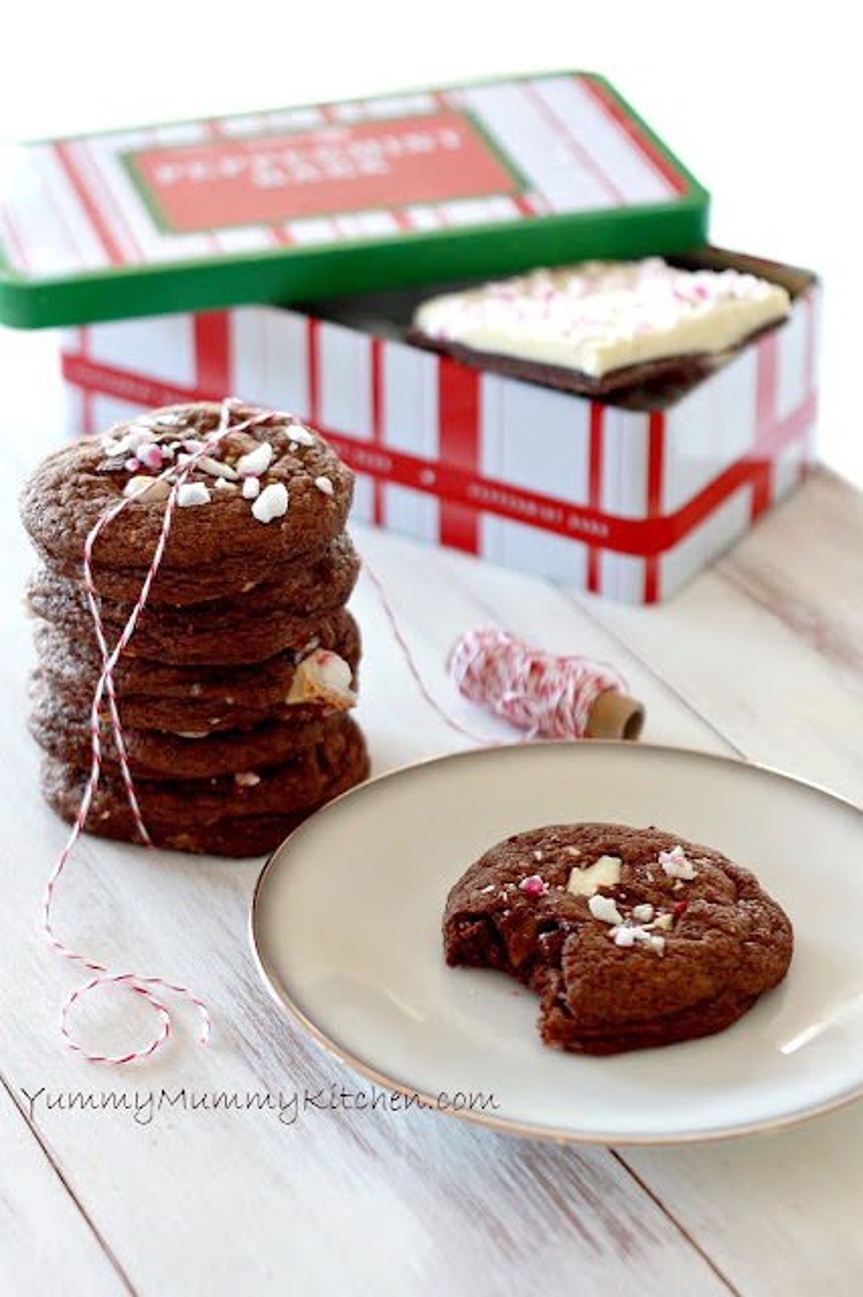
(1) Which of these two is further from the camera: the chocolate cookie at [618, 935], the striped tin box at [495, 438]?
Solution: striped tin box
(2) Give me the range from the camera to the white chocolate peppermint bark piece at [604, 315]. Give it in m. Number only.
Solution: 0.763
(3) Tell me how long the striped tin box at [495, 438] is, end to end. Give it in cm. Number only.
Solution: 19.9
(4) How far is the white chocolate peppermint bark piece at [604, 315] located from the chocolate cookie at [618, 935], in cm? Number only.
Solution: 22.9
